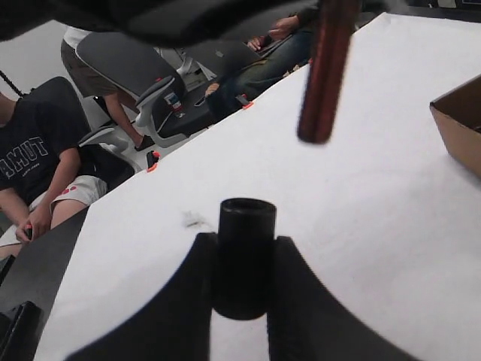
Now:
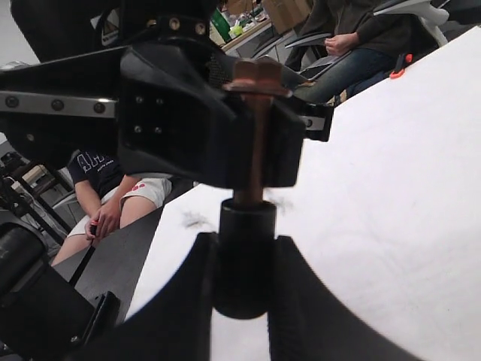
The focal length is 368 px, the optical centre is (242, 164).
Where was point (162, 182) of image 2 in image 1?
[96, 183]
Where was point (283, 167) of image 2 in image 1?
moved
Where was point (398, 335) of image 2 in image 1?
hidden
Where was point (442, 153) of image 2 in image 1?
[349, 133]
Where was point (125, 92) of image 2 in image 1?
moved
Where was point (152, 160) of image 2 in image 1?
moved
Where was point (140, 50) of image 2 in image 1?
moved
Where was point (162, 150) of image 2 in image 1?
moved
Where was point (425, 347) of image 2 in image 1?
hidden
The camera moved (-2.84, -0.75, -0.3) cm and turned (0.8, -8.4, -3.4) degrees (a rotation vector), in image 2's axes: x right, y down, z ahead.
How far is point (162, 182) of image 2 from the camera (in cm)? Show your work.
In image 1: (96, 183)
Lens distortion: small
Corrected for the turn = (96, 183) rotated by (-0.8, 8.4, 3.4) degrees = (154, 180)
Parallax in x = 154 - 162 = -8 px, too small to triangulate
Depth by eye ≈ 159.0 cm
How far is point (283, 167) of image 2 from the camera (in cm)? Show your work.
In image 1: it moved, so can't triangulate
Depth by eye ≈ 10.3 cm
